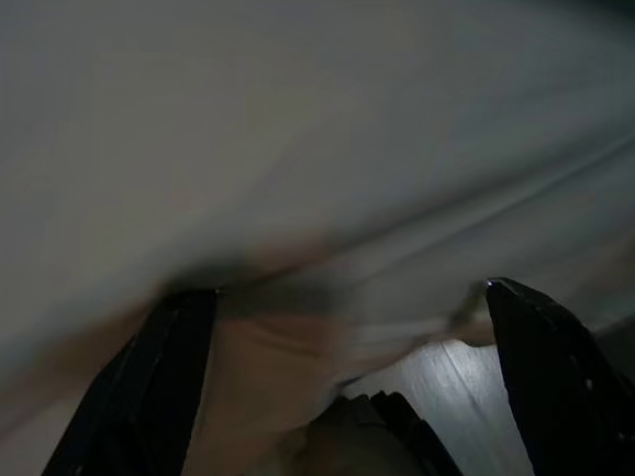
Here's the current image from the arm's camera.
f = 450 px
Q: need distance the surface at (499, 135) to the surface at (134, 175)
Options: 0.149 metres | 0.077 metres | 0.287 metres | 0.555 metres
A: 0.077 metres
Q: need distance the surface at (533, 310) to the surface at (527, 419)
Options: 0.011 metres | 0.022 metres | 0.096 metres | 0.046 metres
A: 0.022 metres
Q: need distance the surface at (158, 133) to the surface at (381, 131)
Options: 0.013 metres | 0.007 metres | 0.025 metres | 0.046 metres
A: 0.046 metres
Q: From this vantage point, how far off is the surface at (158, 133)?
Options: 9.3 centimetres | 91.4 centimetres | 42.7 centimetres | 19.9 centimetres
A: 9.3 centimetres
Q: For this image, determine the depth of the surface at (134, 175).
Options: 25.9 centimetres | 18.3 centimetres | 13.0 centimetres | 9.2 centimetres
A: 9.2 centimetres
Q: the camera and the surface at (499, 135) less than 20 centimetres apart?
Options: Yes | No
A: Yes
